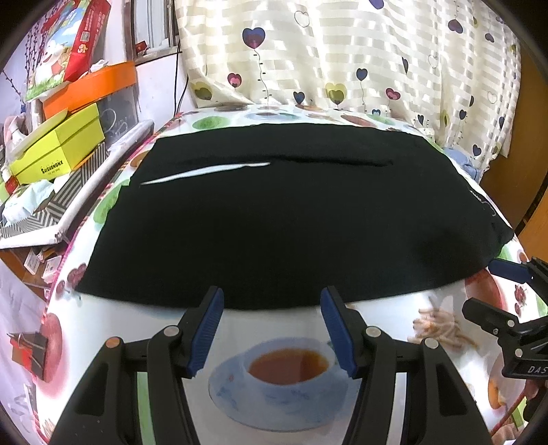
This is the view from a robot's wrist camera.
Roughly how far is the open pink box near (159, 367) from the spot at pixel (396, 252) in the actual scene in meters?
I don't see the open pink box anywhere in the frame.
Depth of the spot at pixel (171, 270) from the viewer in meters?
0.158 metres.
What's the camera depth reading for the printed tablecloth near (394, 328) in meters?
0.131 metres.
